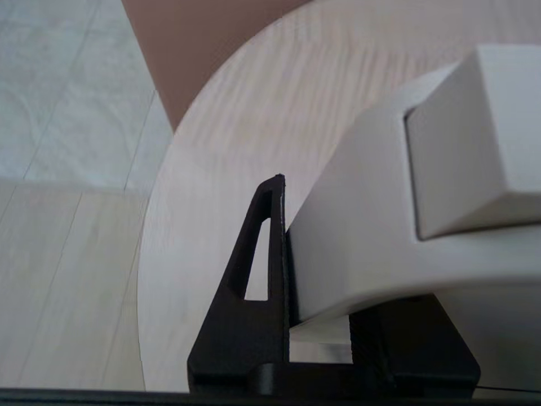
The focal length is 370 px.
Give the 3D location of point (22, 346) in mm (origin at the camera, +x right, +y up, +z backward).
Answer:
(-636, -369, -958)

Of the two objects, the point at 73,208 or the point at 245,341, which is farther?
the point at 73,208

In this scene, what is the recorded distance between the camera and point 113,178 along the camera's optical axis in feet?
3.749

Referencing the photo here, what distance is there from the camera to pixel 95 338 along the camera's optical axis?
970 mm

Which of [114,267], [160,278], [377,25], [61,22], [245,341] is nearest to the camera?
[245,341]

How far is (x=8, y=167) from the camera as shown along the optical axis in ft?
3.783

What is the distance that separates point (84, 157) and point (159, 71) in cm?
66.7

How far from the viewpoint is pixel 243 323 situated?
3.12 inches

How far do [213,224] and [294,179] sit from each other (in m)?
0.072

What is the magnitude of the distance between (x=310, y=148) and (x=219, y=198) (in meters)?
0.086

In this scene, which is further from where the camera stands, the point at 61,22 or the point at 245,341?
the point at 61,22

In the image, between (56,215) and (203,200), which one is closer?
(203,200)

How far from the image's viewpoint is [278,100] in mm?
323

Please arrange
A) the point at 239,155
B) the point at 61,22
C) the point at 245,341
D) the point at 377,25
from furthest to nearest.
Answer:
1. the point at 61,22
2. the point at 377,25
3. the point at 239,155
4. the point at 245,341

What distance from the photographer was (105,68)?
1309mm

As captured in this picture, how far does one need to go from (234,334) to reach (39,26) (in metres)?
1.693

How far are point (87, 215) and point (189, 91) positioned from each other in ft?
2.046

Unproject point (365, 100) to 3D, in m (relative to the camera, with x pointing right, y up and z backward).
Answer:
(0.085, 0.092, -0.327)

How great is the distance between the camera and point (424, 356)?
0.073m

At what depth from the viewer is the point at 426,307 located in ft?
0.280

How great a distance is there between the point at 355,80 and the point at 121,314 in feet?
2.990

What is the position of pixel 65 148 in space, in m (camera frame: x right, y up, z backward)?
(-0.644, 0.171, -1.182)

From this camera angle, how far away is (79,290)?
1015 millimetres
